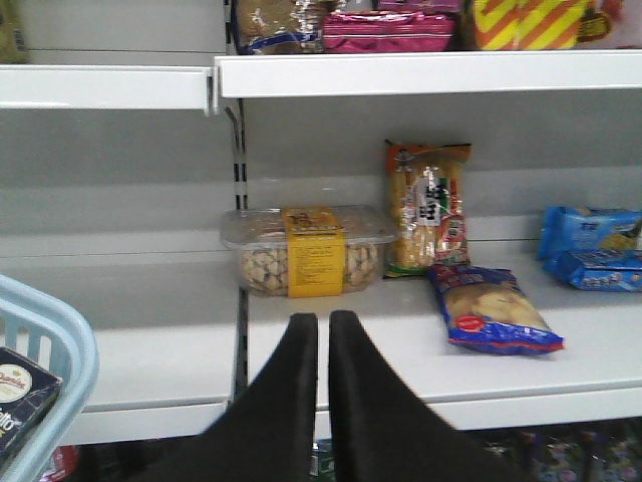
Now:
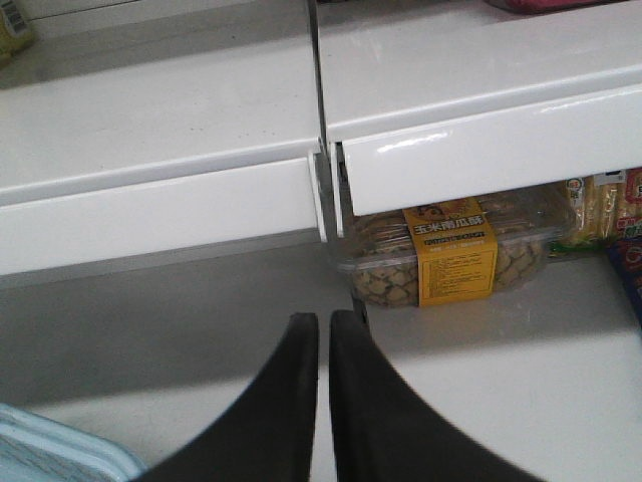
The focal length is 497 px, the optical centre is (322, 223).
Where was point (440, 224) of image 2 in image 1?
[307, 228]
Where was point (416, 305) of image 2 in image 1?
[287, 295]
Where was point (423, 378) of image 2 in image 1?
[281, 331]
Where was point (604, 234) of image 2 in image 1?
[427, 263]
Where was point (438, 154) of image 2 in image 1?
[271, 72]
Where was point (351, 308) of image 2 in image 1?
[236, 298]
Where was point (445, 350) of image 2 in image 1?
hidden
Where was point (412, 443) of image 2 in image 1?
on the gripper
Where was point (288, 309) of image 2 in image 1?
[184, 296]
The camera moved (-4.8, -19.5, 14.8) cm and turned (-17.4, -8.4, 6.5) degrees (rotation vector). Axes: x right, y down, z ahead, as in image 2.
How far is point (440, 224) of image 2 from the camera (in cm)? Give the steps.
In image 1: (307, 228)
Lens distortion: small
Corrected for the turn = (307, 228) rotated by (17.4, 8.4, -6.5) degrees = (373, 70)
Parallax in y = 70 - 224 = -154 px
Pixels from centre = 70 - 223 = -153 px
Depth = (focal length × move down - pixels from centre × move ahead) / parallax = (497 × (-19.5) - (-153) × 14.8) / (-154) = (-9691.5 - (-2264.4)) / (-154) = -7427.1 / (-154) = 48.2 cm
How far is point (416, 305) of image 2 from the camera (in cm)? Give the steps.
In image 1: (287, 295)
Lens distortion: small
Corrected for the turn = (287, 295) rotated by (17.4, 8.4, -6.5) degrees = (360, 142)
Parallax in y = 142 - 305 = -163 px
Pixels from centre = 142 - 223 = -81 px
Depth = (focal length × move down - pixels from centre × move ahead) / parallax = (497 × (-19.5) - (-81) × 14.8) / (-163) = (-9691.5 - (-1198.8)) / (-163) = -8492.7 / (-163) = 52.1 cm
